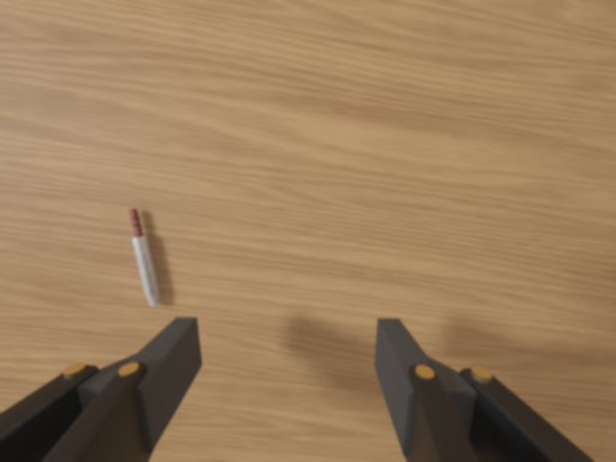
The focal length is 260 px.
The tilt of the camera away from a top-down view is 6 deg.
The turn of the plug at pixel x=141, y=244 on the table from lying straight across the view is 81 deg.
